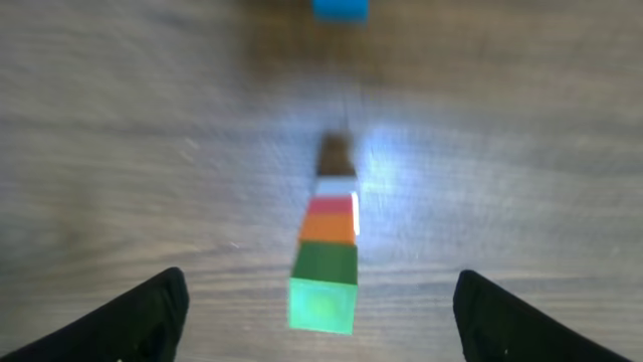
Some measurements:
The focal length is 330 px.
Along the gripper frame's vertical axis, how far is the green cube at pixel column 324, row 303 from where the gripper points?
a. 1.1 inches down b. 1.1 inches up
a.
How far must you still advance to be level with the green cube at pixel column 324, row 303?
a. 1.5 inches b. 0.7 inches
b.
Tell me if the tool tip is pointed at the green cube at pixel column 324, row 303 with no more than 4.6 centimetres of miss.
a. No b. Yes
b.
